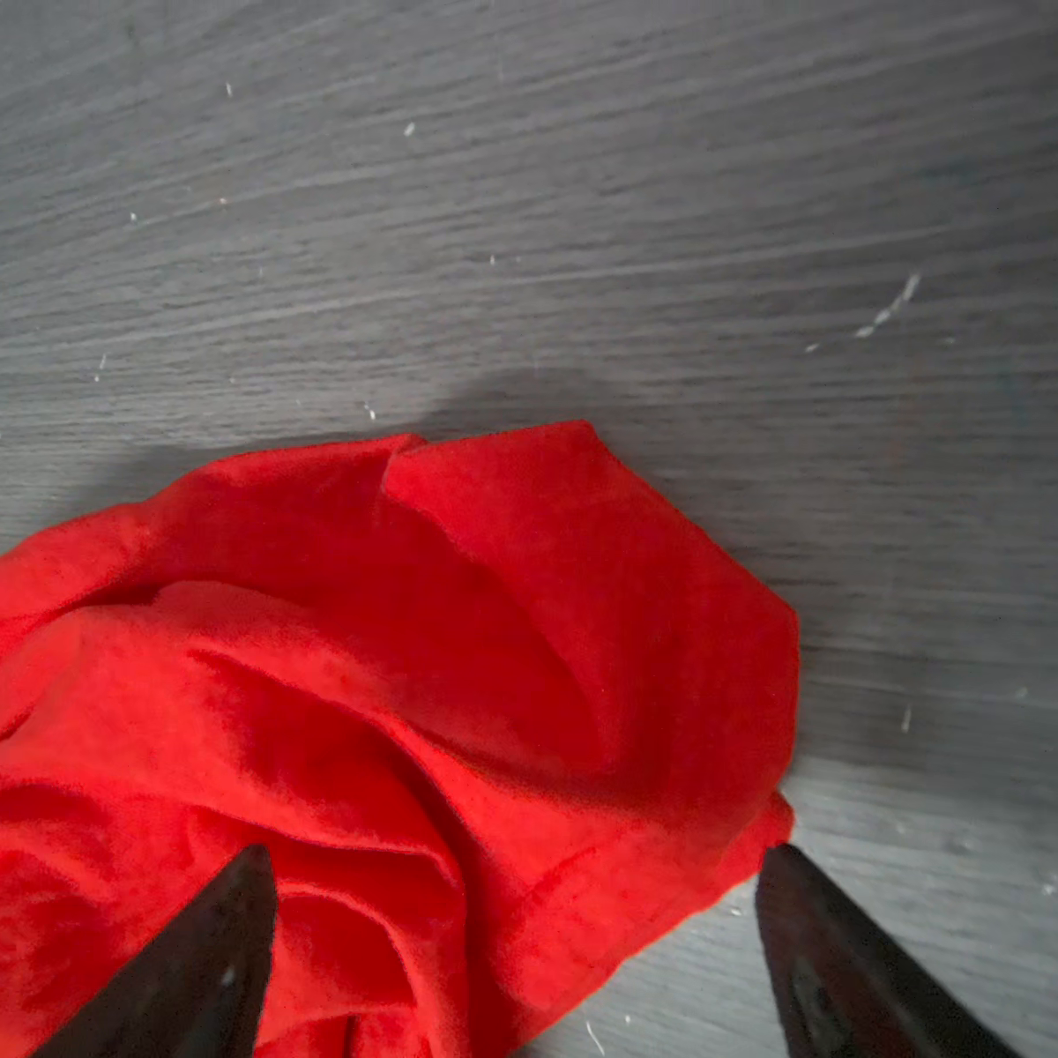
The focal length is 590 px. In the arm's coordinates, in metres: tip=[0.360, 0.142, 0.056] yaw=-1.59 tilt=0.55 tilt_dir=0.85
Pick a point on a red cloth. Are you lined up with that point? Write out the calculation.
Red cloth: at (403, 659)
Spot straight below the gripper: (551, 821)
Error right in the image ≈ -0.030 m
Error up in the image ≈ 0.024 m
Image right, in the arm's axes = (cos(yaw), sin(yaw)) = (cos(-1.59), sin(-1.59)) = (-0.019, -1.000)
Image up, in the arm's axes = (-sin(yaw), cos(yaw)) = (1.000, -0.019)
Move = error right × image right + error up × image up = -0.030 × (-0.019, -1.000) + 0.024 × (1.000, -0.019) = (0.025, 0.030) m
Goal = tip + move = (0.360, 0.142) + (0.025, 0.030) = (0.385, 0.172) m
Length of the move = √(0.025² + 0.030²) = 0.039 m
Lined up (within 0.02 m)? 0.039 ≥ 0.02, so no
